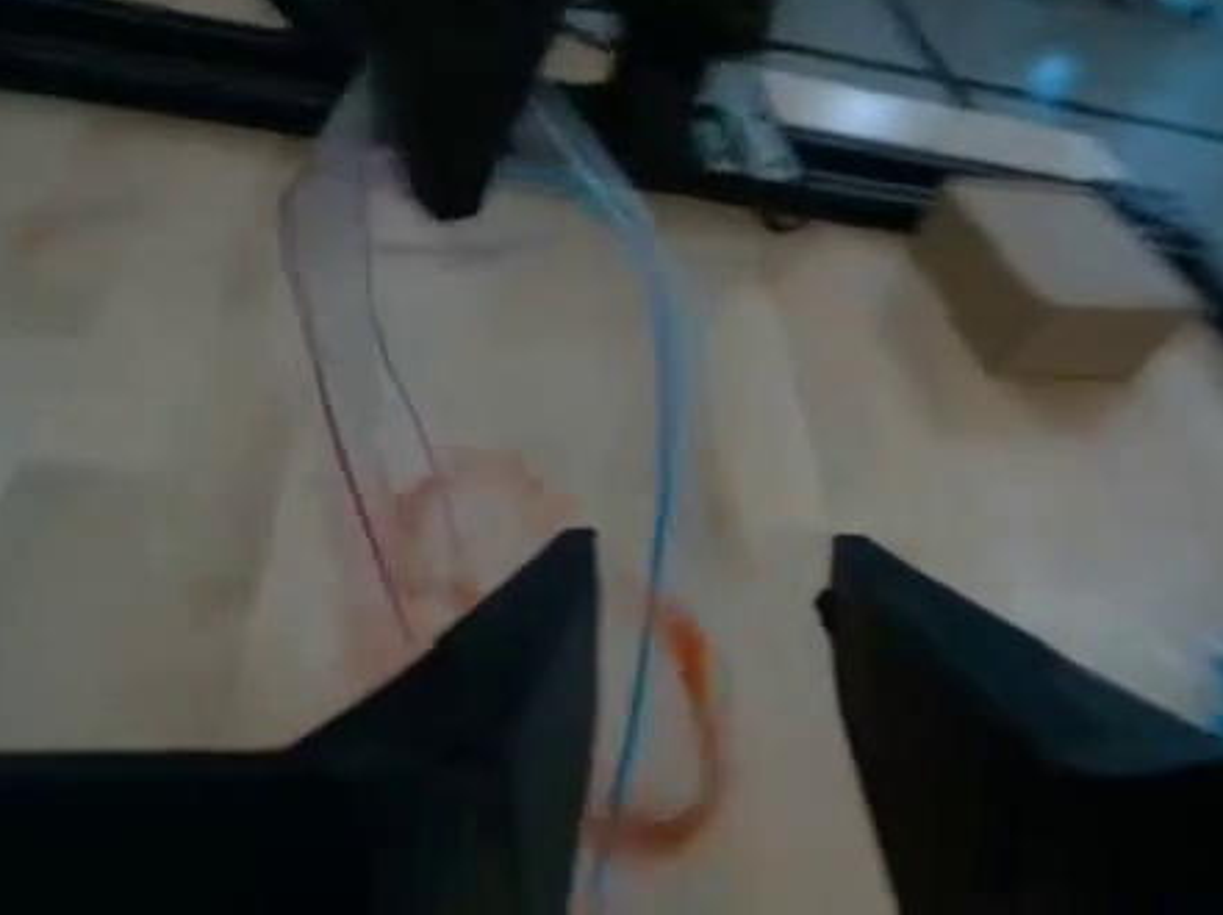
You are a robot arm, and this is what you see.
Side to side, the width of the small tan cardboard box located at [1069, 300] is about 141 millimeters.
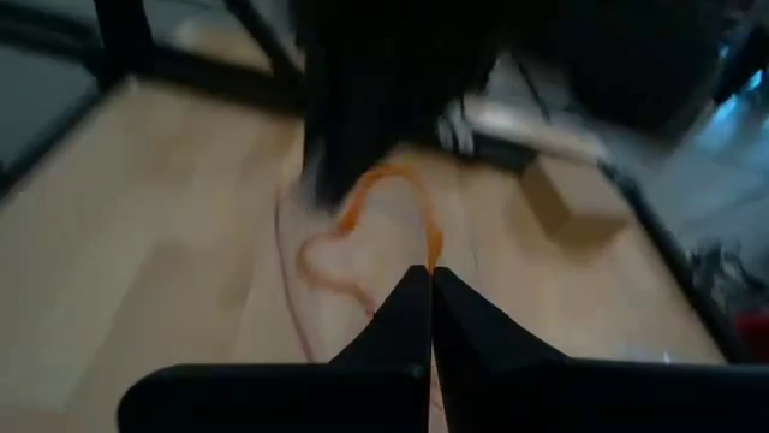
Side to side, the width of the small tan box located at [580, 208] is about 137 millimeters.
